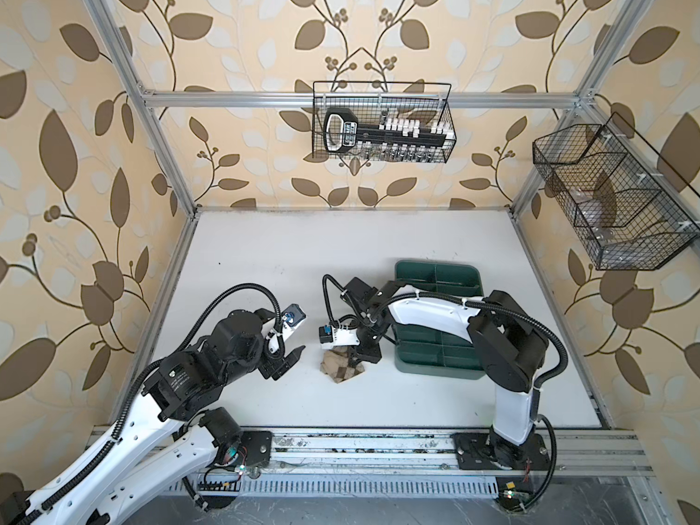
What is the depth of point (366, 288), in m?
0.75
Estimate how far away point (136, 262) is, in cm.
94.1
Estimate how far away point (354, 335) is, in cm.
78.8
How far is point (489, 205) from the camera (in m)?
1.26
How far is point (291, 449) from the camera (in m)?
0.76
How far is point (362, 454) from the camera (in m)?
0.76
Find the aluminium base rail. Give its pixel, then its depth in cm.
(302, 462), 73.7 cm
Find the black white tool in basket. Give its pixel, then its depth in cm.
(393, 137), 84.0 cm
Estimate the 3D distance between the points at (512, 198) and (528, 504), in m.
0.92
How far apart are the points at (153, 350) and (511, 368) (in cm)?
86.1
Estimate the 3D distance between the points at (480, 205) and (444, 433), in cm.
79.9
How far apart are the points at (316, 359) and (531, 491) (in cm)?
52.5
